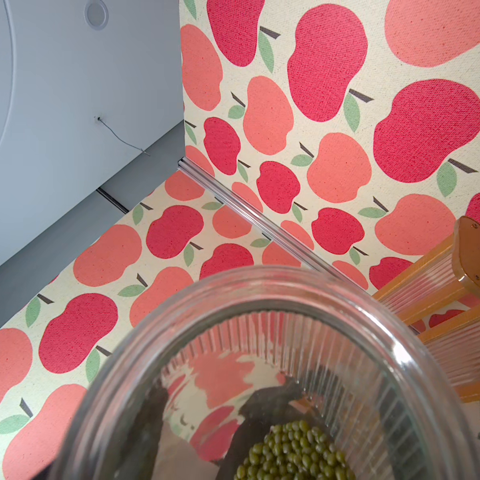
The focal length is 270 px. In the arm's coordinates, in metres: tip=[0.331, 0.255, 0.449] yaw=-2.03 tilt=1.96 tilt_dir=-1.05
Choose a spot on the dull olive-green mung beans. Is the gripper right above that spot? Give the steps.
Dull olive-green mung beans: at (293, 453)
Going straight down, the gripper lands at: (309, 420)
Error right in the picture: about -0.010 m
Error up in the picture: about -0.002 m
Picture right, in the arm's axes = (cos(yaw), sin(yaw)) = (cos(-2.03), sin(-2.03)) = (-0.443, -0.896)
Picture up, in the arm's axes = (-sin(yaw), cos(yaw)) = (0.896, -0.443)
Move = error right * picture right + error up * picture up = -0.010 * (-0.443, -0.896) + (-0.002) * (0.896, -0.443) = (0.003, 0.010) m
New position = tip + move = (0.331, 0.255) + (0.003, 0.010) = (0.334, 0.265) m
Length of the move = sqrt(0.003^2 + 0.010^2) = 0.010 m
Lined up (within 0.02 m)? 0.010 < 0.02, so yes
